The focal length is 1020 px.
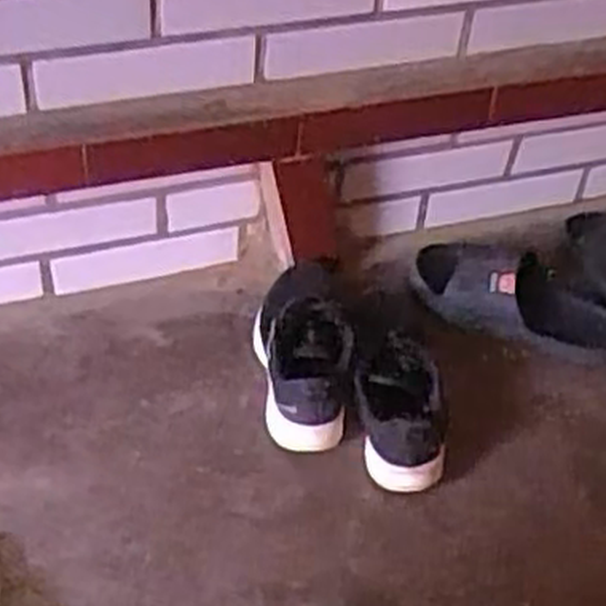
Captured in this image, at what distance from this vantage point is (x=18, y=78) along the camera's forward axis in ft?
3.30

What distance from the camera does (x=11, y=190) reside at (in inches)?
41.95

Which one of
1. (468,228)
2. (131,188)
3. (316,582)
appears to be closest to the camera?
(316,582)

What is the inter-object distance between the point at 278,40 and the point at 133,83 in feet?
0.55

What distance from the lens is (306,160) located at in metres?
1.17

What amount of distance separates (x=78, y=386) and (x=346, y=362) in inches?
12.04

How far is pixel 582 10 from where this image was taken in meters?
1.22

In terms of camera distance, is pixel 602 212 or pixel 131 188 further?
pixel 602 212

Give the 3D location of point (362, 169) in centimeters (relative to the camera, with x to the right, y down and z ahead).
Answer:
(7.2, -16.1, 124.2)

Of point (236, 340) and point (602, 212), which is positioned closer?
point (236, 340)

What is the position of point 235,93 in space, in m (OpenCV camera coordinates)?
(-0.074, -0.226, 1.110)

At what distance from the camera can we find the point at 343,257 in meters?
1.28

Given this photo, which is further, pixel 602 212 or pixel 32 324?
pixel 602 212

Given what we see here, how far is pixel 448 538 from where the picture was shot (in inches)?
41.58

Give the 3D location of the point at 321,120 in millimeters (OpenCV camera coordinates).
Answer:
(20, -202, 1139)

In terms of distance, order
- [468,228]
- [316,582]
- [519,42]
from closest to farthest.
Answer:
[316,582], [519,42], [468,228]

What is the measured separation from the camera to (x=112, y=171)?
1.09 m

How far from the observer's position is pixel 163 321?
3.859ft

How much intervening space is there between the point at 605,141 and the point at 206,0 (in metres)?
0.59

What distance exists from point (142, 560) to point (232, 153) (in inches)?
17.51

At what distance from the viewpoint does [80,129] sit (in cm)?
105.6

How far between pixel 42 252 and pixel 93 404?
18.6cm

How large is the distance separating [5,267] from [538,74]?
664mm
